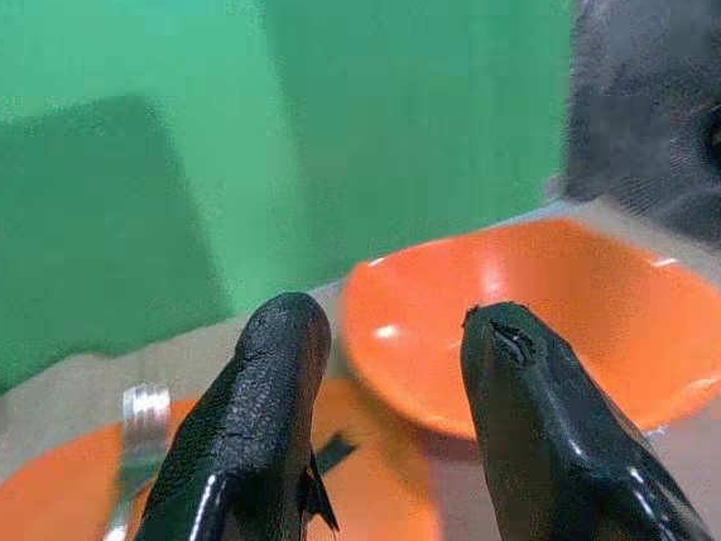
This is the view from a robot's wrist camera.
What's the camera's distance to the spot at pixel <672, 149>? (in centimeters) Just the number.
55.9

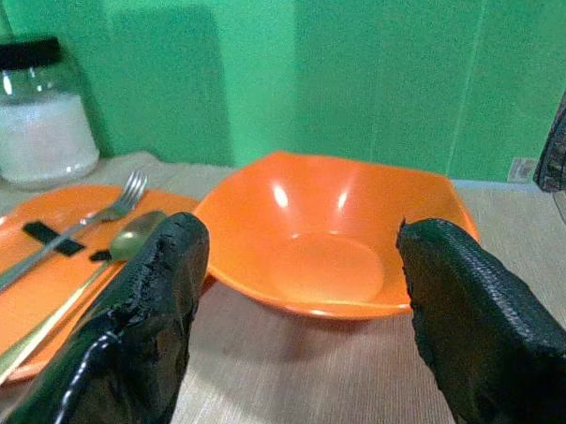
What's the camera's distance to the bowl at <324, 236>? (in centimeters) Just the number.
34.4

